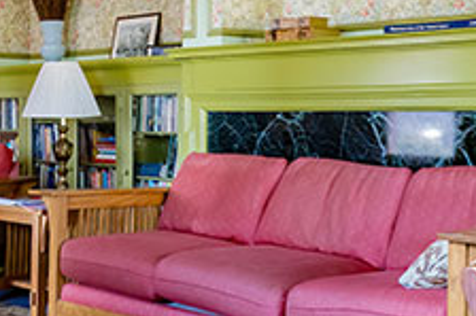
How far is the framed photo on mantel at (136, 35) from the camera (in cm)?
600.8
